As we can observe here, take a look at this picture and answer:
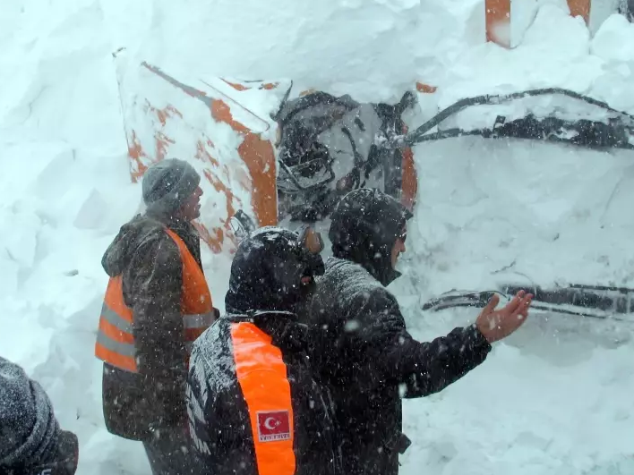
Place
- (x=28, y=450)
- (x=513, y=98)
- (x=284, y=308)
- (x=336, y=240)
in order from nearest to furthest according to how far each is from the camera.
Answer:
(x=28, y=450), (x=284, y=308), (x=336, y=240), (x=513, y=98)

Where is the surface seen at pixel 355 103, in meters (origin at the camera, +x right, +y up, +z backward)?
(0.23, 0.83, -4.91)

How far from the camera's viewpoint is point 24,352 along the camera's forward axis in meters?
4.12

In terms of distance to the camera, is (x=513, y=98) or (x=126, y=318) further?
(x=513, y=98)

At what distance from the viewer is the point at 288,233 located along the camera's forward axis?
235 cm

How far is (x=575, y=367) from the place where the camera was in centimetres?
459

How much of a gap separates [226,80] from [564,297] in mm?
2289

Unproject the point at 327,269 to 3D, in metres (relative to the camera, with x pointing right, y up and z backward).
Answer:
(0.03, -0.11, -2.64)

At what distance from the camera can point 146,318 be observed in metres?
2.87

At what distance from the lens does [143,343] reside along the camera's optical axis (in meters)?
2.88

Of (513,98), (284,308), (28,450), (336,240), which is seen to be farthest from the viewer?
(513,98)

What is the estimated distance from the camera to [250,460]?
2148 mm

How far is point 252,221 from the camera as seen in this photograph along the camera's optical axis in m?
4.17

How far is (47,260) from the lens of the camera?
502 centimetres

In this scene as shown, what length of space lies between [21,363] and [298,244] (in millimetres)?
2328

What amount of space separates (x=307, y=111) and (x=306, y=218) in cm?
64

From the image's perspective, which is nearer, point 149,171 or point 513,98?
point 149,171

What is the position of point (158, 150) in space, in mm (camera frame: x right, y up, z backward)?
(-968, 529, -4844)

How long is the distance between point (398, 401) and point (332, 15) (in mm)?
3148

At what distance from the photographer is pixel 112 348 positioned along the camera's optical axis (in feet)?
10.0

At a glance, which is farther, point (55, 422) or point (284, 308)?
point (284, 308)

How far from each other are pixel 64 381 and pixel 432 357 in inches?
93.7

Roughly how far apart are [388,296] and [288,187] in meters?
2.27
